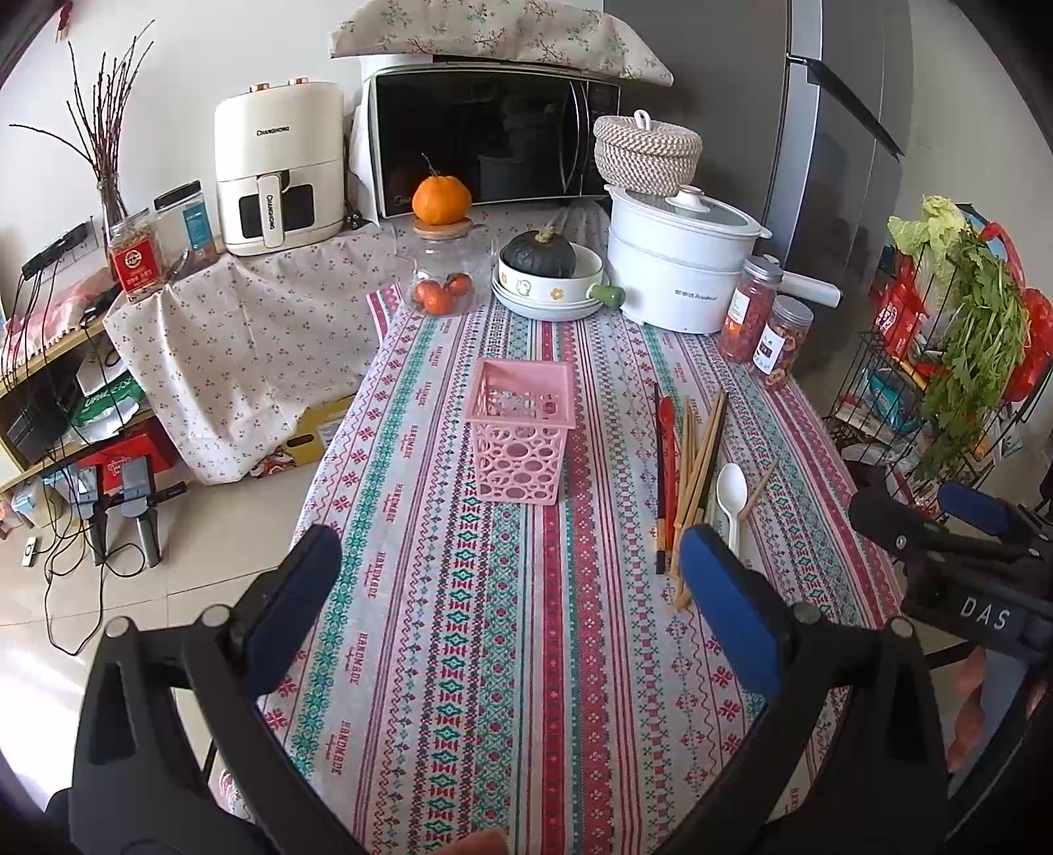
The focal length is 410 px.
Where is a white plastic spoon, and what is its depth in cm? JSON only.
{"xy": [732, 488], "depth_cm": 34.3}
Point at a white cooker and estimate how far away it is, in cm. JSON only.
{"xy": [678, 253], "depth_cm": 45.8}
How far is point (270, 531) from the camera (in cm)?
63.5
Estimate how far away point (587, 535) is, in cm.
31.9
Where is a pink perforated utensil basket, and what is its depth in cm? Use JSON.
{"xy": [520, 402], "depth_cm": 34.9}
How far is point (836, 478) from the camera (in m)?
0.35
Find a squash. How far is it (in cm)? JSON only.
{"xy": [543, 253], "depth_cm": 51.0}
